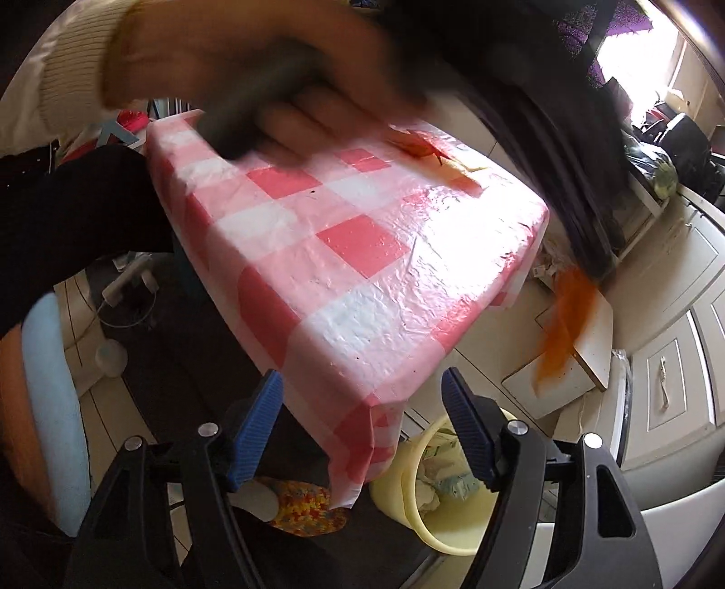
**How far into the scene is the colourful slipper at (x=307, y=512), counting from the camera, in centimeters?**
35.0 centimeters

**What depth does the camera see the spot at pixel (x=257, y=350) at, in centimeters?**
18.1 centimeters

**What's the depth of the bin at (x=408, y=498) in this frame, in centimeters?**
25.9 centimeters

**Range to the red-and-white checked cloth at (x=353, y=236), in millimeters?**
210 millimeters

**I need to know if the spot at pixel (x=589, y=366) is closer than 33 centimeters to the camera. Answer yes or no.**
no

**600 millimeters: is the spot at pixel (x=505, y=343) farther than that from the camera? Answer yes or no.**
yes

